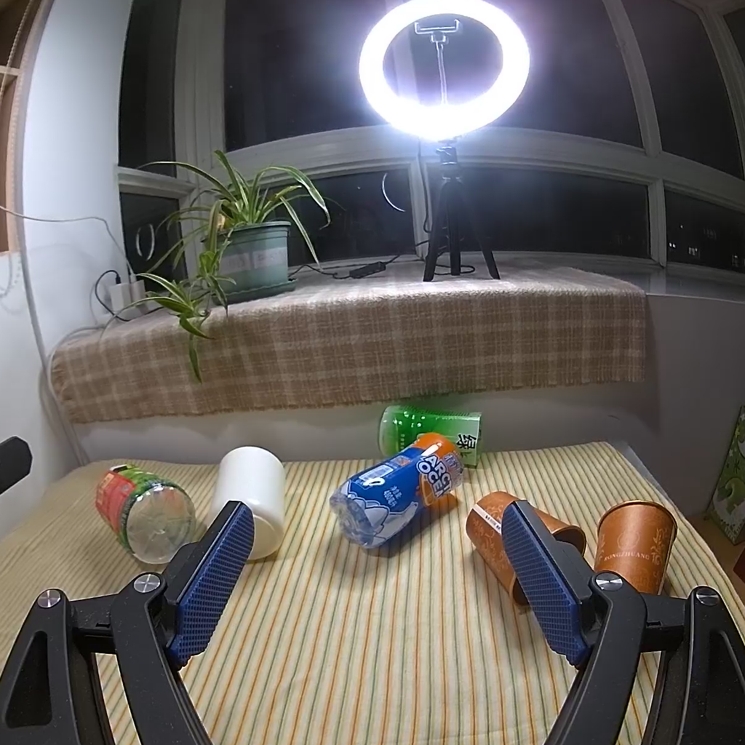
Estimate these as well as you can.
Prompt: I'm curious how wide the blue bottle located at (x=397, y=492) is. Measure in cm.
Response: 6.0 centimetres

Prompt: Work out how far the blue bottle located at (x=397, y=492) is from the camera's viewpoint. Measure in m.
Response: 0.314 metres

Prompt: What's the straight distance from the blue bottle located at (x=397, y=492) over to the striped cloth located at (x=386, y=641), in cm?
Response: 12.5 centimetres

